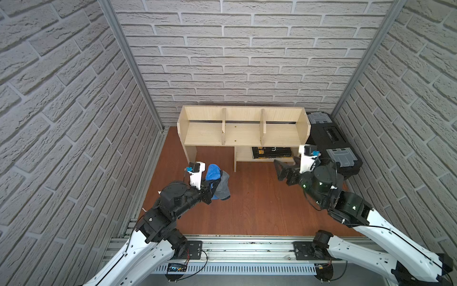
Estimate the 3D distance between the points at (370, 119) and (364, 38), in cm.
38.6
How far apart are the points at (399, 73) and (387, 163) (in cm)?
37.9
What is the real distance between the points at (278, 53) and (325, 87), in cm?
36.9
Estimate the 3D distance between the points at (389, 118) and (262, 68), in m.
0.63
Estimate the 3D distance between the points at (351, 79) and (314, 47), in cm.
30.2
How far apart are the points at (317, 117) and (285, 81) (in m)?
0.30
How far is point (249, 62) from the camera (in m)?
0.91
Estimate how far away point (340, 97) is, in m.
1.06
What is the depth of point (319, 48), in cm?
86.5
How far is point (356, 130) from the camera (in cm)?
96.2
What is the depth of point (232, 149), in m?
0.83
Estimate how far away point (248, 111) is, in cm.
83.3
